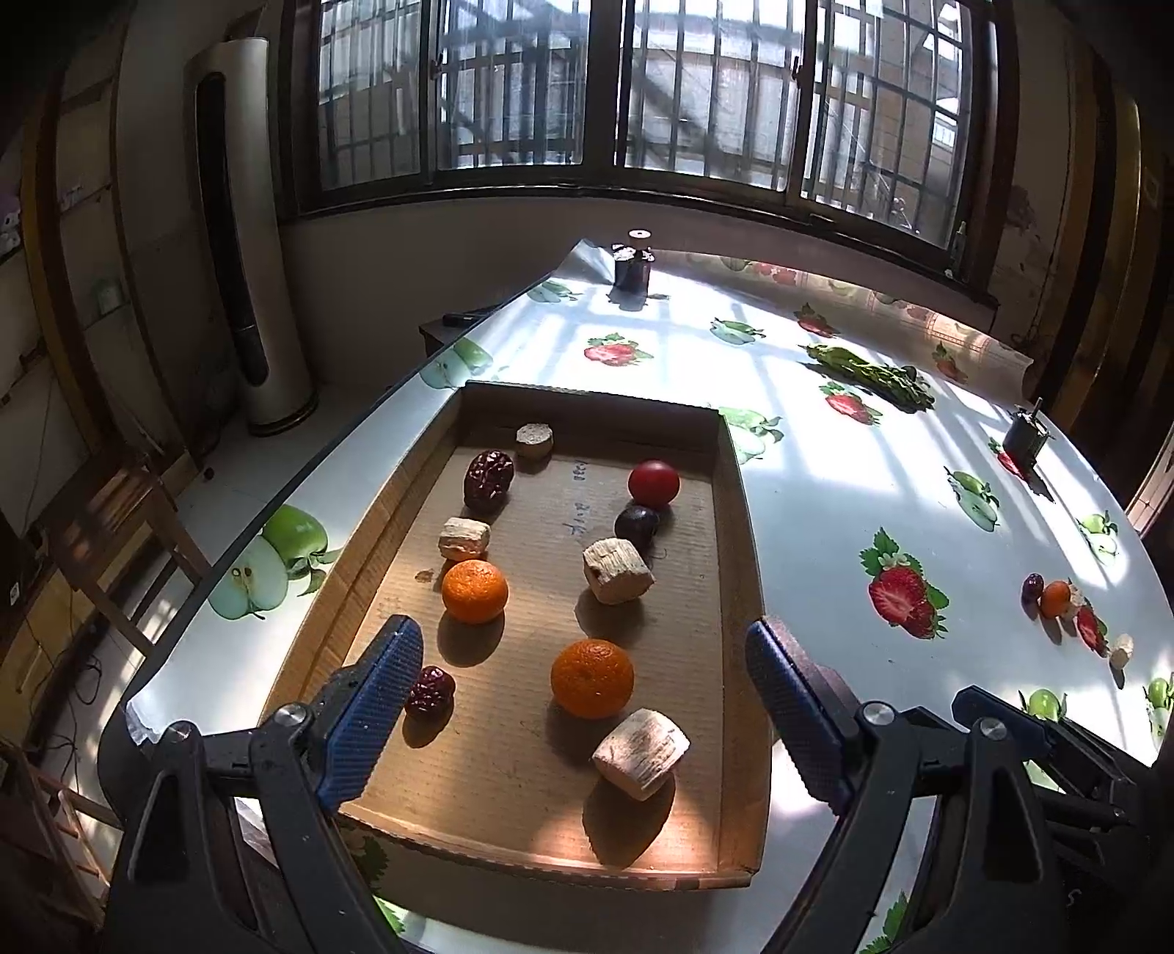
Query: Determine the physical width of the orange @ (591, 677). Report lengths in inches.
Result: 1.4
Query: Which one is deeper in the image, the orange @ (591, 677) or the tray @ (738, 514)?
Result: tray
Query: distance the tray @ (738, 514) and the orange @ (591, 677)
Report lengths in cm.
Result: 13.0
